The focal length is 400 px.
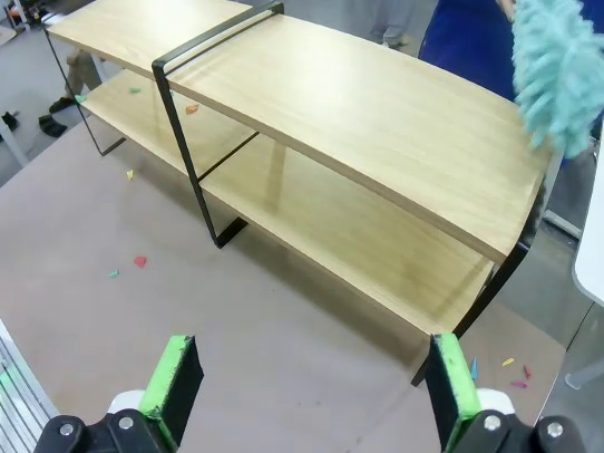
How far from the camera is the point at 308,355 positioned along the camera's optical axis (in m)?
0.572

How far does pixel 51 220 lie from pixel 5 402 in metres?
0.420

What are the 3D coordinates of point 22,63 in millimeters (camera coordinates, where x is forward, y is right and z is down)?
(2953, -2632, -1573)

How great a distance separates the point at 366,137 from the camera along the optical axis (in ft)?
1.118

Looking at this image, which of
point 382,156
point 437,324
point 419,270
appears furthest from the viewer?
point 419,270

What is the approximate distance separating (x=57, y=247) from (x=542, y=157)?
81.2cm

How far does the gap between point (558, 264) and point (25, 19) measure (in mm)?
5484

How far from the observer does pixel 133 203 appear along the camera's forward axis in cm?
76.2

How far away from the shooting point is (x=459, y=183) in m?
0.305

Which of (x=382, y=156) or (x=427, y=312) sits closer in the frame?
(x=382, y=156)

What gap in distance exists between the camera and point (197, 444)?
0.495 meters

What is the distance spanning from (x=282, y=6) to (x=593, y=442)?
180.6 centimetres

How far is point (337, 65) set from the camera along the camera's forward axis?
414 millimetres

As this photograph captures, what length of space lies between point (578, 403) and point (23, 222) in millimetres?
1972

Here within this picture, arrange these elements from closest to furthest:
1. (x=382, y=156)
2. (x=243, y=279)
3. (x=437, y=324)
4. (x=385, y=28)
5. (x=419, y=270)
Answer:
(x=382, y=156) → (x=437, y=324) → (x=419, y=270) → (x=243, y=279) → (x=385, y=28)

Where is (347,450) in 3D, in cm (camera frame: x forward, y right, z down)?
(48.6, 6.2, 30.1)

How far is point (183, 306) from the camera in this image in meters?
0.626

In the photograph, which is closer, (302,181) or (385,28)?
(302,181)

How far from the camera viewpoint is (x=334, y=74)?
0.404 meters

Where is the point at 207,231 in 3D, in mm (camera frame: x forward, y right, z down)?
(712, -169, 9)

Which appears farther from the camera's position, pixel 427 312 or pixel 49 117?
pixel 49 117

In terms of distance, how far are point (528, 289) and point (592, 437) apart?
73.5cm

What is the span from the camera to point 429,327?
42.1 centimetres
